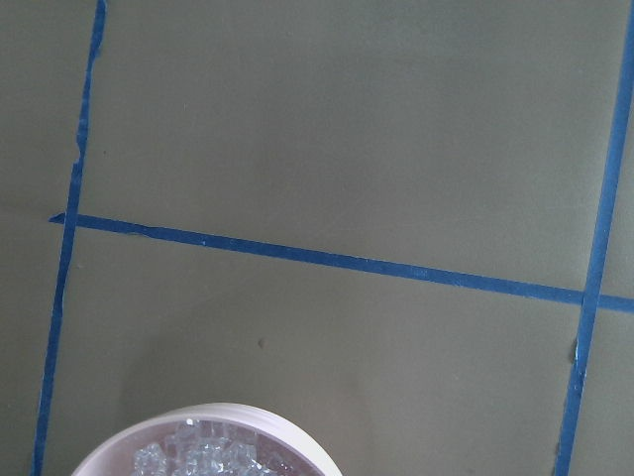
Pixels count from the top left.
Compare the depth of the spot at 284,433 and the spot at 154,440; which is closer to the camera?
spot at 284,433
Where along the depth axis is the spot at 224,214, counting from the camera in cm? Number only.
35.8
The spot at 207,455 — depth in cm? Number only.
31.6
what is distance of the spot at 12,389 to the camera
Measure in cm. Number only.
37.9
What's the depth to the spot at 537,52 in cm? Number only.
33.1
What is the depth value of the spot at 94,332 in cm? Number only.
37.1
